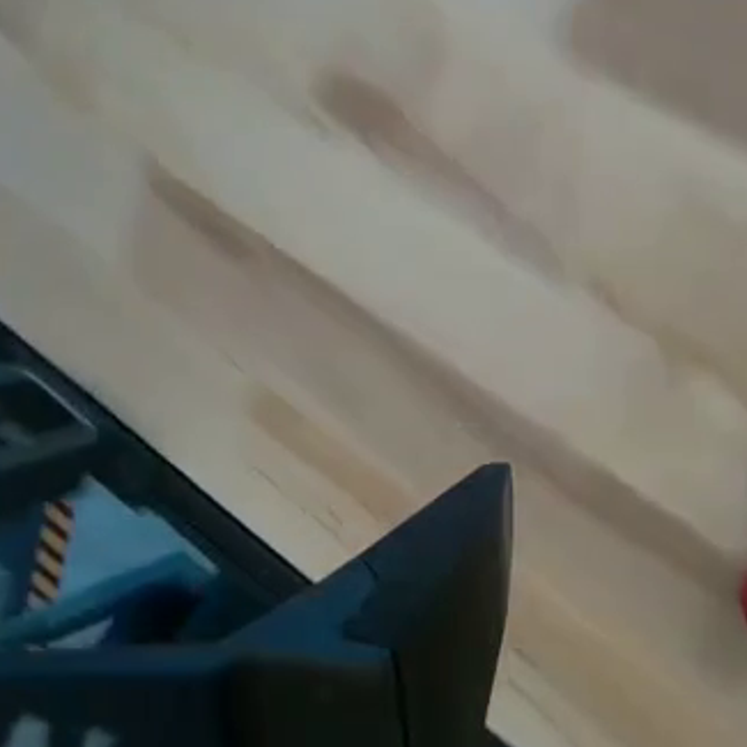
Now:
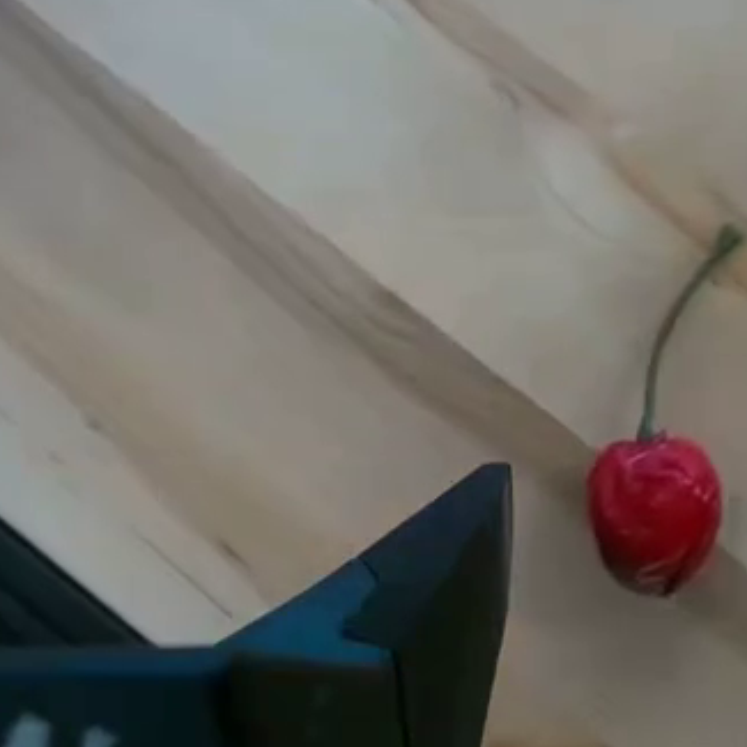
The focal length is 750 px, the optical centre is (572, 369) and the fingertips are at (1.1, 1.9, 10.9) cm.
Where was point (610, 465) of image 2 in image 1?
out of view
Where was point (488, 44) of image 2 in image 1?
[652, 328]
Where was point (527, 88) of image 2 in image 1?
[678, 352]
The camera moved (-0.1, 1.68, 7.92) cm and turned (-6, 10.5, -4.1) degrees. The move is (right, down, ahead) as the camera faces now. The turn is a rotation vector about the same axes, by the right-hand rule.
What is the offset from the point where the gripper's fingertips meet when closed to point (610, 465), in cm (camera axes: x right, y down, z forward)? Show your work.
In image 1: out of view, so can't triangulate
Estimated depth: about 11.5 cm
Right of the camera = (x - centre x) * depth / focal length = (610 - 572) * 11.5 / 750 = 0.6 cm
Down from the camera = (y - centre y) * depth / focal length = (465 - 369) * 11.5 / 750 = 1.5 cm
Offset = (right, down, depth) - fingertips = (0.6, 1.5, 11.5) - (1.1, 1.9, 10.9) = (-0.5, -0.4, 0.6) cm
Between the fingers? maybe
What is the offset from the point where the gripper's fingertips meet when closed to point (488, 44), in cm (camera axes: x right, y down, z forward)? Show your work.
In image 1: (652, 328)
Lens distortion: small
Corrected for the turn = (652, 328) rotated by (6, -10.5, 4.1) degrees = (520, 250)
Disparity in y = 250 - 44 = 206 px
Pixels from centre = 250 - 369 = -119 px
Depth = (focal length * move down - pixels from centre * move ahead) / disparity = (750 * 1.68 - (-119) * 7.92) / 206 = (1260 - (-942.48)) / 206 = 2202.48 / 206 = 10.7 cm
Right of the camera = (x - centre x) * depth / focal length = (488 - 572) * 10.7 / 750 = -1.2 cm
Down from the camera = (y - centre y) * depth / focal length = (44 - 369) * 10.7 / 750 = -4.6 cm
Offset = (right, down, depth) - fingertips = (-1.2, -4.6, 10.7) - (1.1, 1.9, 10.9) = (-2.3, -6.5, -0.2) cm
Between the fingers? no
